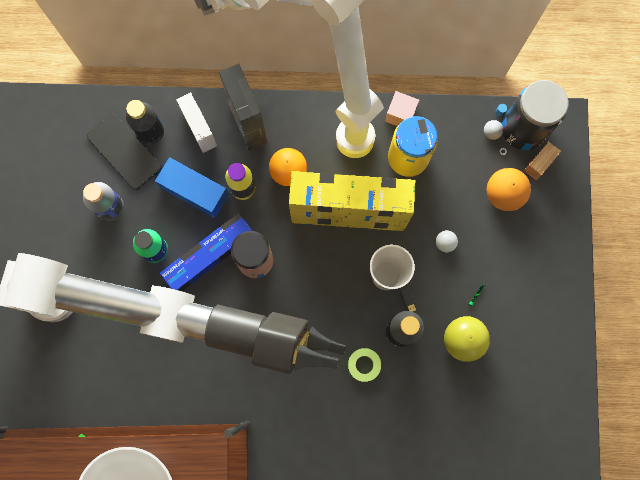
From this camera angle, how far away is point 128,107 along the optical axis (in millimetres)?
1383

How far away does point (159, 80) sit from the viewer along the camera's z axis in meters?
2.287

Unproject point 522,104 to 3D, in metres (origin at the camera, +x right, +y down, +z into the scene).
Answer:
(0.348, -0.233, 1.367)

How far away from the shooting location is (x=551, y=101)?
53.80 inches

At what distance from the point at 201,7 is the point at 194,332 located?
0.589 m

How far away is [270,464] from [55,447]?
42.5cm

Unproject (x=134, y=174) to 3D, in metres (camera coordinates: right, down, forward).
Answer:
(-0.346, -0.122, 1.485)

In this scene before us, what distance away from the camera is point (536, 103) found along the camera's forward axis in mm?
1366

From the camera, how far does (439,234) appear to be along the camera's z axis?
1.446 m

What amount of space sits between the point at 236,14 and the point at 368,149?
2.231ft

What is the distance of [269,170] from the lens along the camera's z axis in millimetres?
1458

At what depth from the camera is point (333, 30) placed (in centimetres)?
108.4

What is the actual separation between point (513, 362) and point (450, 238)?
0.821 ft

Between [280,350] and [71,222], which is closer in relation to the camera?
[280,350]

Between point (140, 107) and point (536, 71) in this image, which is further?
point (536, 71)

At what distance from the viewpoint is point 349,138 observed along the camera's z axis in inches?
56.79

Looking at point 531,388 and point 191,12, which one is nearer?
point 531,388

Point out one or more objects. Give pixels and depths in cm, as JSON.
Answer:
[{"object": "bottle", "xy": [103, 201], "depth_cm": 138.6}, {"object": "box", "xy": [351, 201], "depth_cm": 132.5}]
